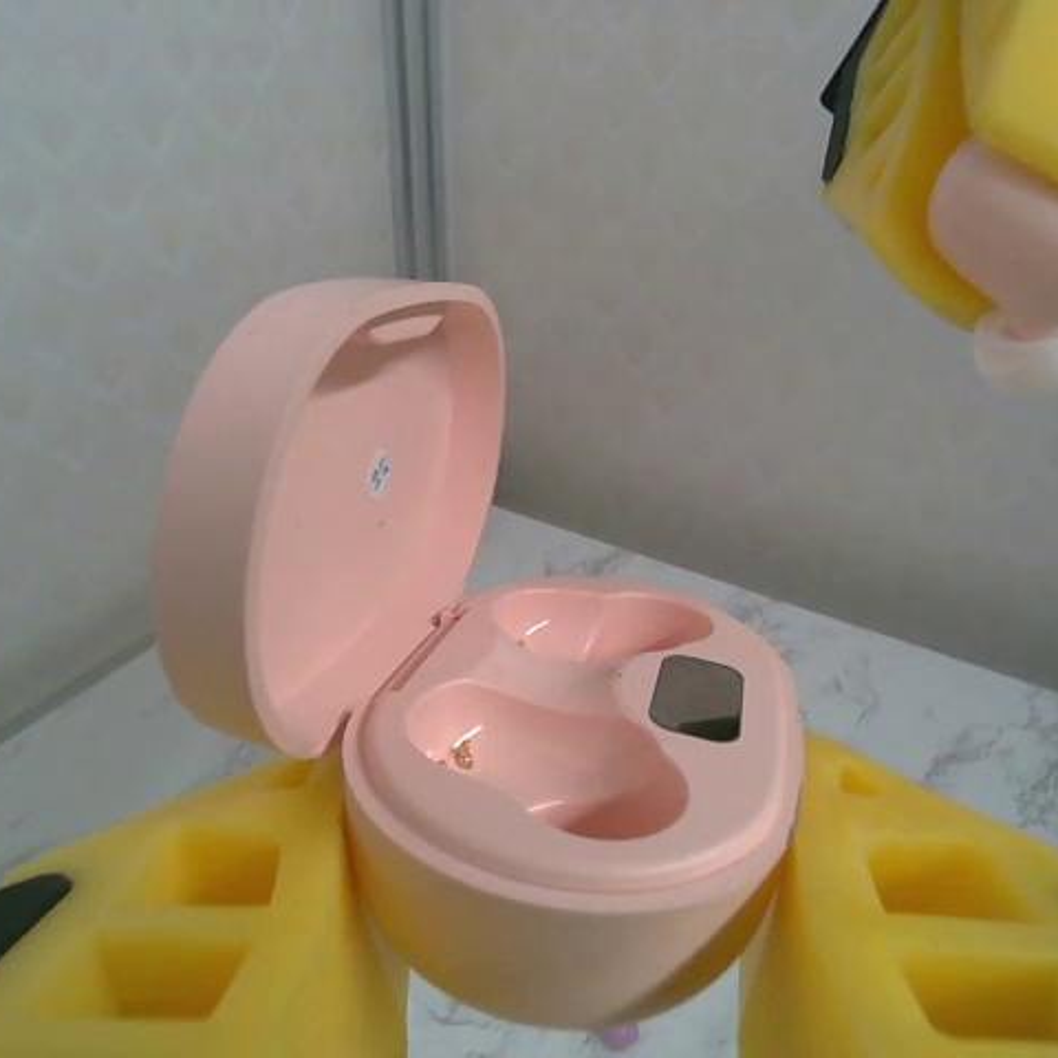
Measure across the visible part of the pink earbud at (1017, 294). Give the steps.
Physical size ~ 2.0 cm
Edge pixels: (990, 378), (1054, 186)
Size in the image = sqrt((1054 - 990)**2 + (378 - 186)**2) = 202 px
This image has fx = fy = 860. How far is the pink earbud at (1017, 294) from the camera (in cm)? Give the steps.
Depth = focal length * physical size / size in the image = 860 * 2.0 / 202 = 8.5 cm
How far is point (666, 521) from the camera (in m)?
0.798
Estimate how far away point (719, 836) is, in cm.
6.3
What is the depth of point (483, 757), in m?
0.079
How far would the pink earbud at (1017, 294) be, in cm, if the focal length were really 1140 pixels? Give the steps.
Depth = focal length * physical size / size in the image = 1140 * 2.0 / 202 = 11.3 cm
